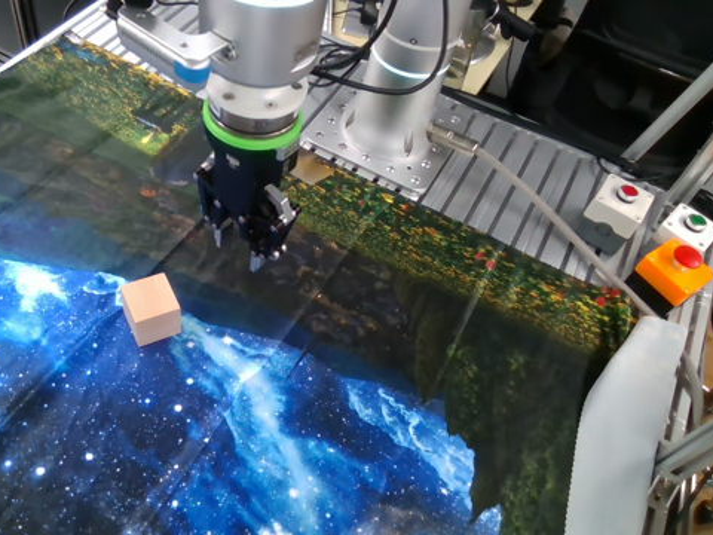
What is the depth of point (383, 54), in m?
1.019
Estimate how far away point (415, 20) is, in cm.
94.9
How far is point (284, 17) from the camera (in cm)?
48.7
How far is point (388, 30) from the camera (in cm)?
98.9
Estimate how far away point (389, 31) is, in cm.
98.7
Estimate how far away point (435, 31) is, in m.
0.957
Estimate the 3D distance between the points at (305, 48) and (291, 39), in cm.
1.9
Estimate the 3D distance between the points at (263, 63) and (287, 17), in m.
0.040
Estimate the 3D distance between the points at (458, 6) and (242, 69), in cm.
53.9
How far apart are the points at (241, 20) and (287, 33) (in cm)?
3.5
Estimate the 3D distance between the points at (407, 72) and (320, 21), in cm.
53.0
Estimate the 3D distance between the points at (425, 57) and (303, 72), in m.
0.514
